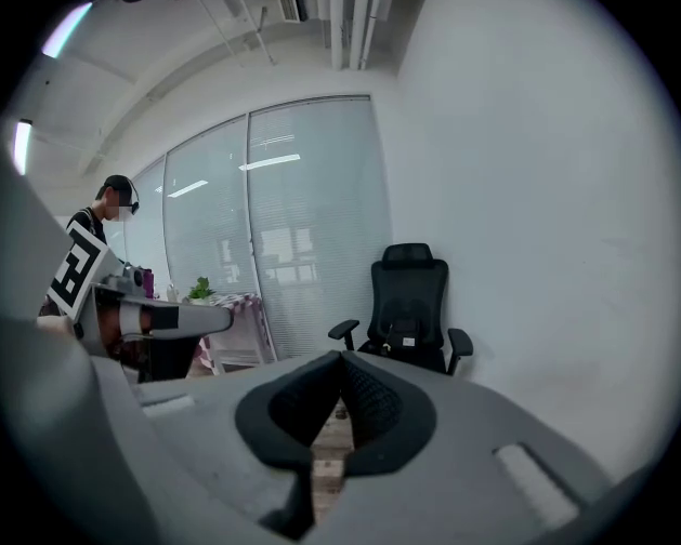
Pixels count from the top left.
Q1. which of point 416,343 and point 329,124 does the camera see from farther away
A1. point 329,124

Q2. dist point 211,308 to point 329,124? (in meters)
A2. 1.546

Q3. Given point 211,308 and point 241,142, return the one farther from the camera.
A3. point 241,142

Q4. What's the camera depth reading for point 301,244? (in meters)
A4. 1.220

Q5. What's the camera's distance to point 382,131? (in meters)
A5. 1.052

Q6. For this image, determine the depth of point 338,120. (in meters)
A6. 1.048

